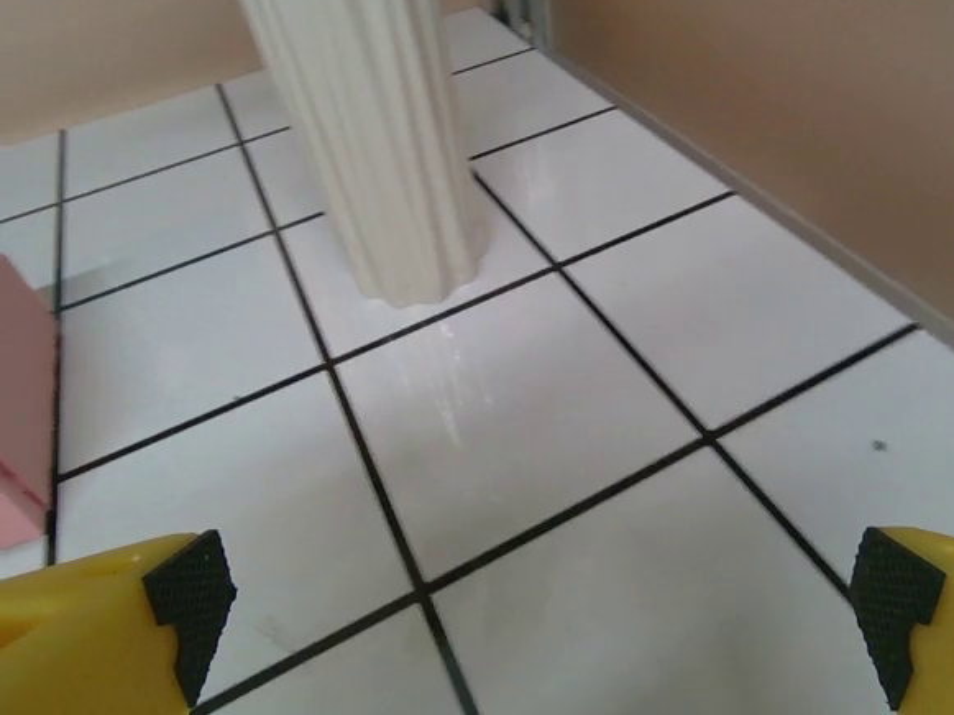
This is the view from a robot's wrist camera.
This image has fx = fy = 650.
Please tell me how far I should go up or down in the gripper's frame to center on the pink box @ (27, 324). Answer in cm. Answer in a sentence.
The TCP, moving up or down in gripper coordinates to center on the pink box @ (27, 324), needs to go 3.7 centimetres down.
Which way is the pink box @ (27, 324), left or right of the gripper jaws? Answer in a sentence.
The lateral correction needed for the pink box @ (27, 324) is to the left.
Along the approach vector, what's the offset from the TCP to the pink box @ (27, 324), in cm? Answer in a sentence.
The fingertips would draw even with the pink box @ (27, 324) after a forward move of 15.4 centimetres.
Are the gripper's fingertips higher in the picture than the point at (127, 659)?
Yes.
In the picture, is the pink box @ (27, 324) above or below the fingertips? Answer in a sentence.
The pink box @ (27, 324) appears above the fingertips in the picture.
